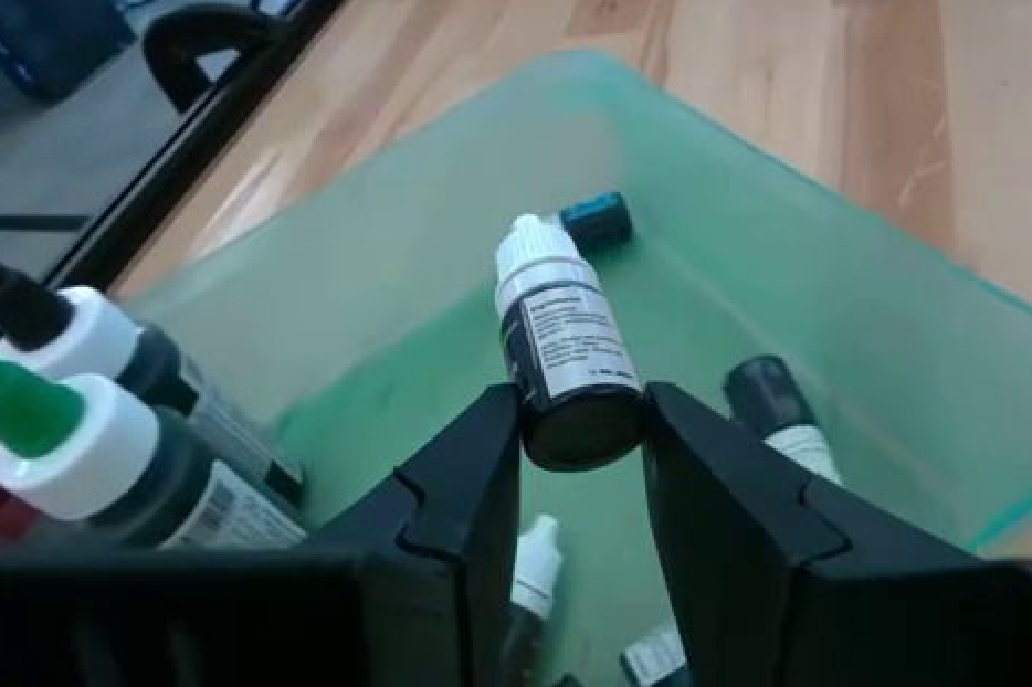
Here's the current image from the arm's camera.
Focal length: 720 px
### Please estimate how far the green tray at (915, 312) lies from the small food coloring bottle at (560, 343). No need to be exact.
10cm.

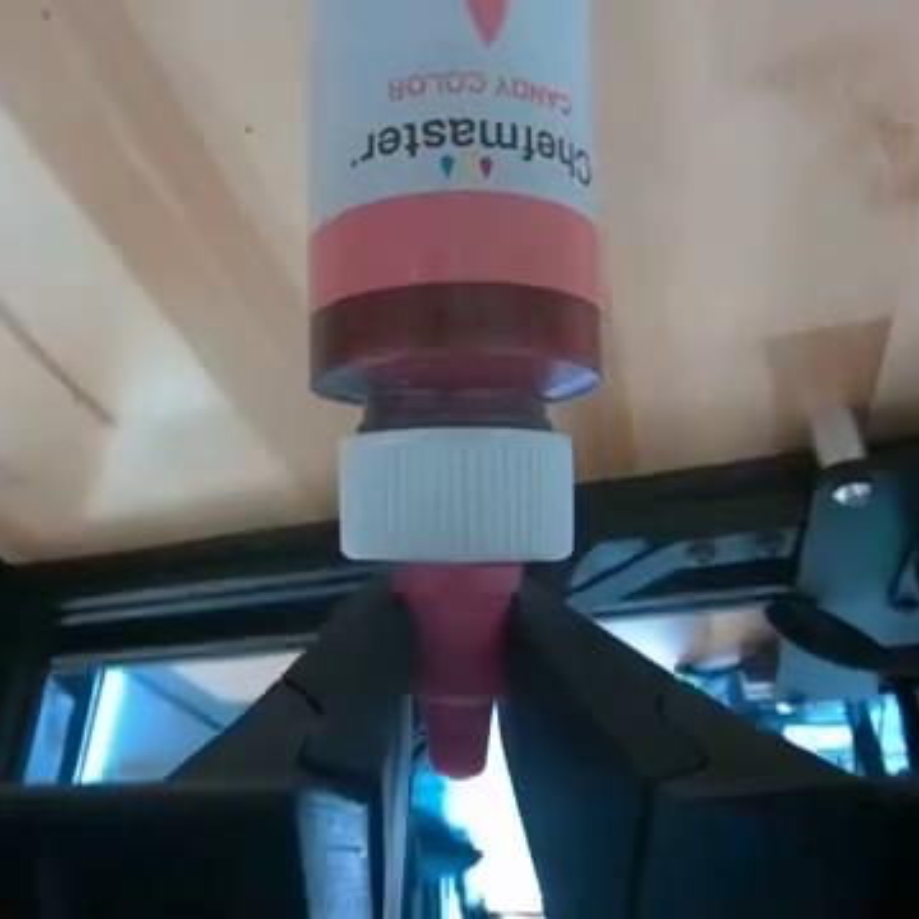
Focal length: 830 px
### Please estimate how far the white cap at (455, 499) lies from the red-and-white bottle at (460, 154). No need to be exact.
4cm.

